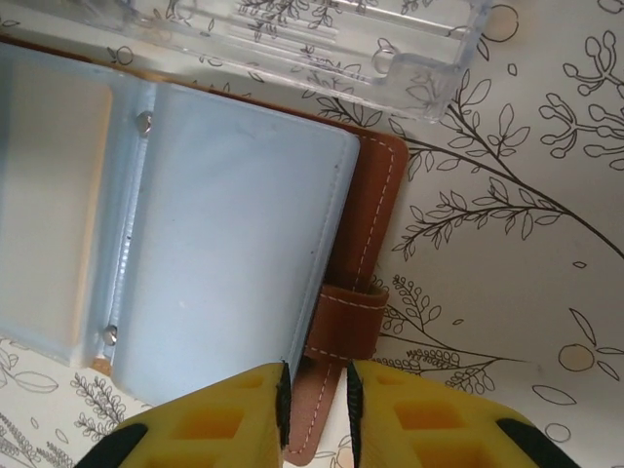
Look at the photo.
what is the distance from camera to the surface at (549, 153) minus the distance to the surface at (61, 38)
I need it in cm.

-2.6

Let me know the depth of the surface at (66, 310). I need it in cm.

12.3

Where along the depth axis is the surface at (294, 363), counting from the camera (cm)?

10.4

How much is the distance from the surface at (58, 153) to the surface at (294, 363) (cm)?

9.5

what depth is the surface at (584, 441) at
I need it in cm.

10.4

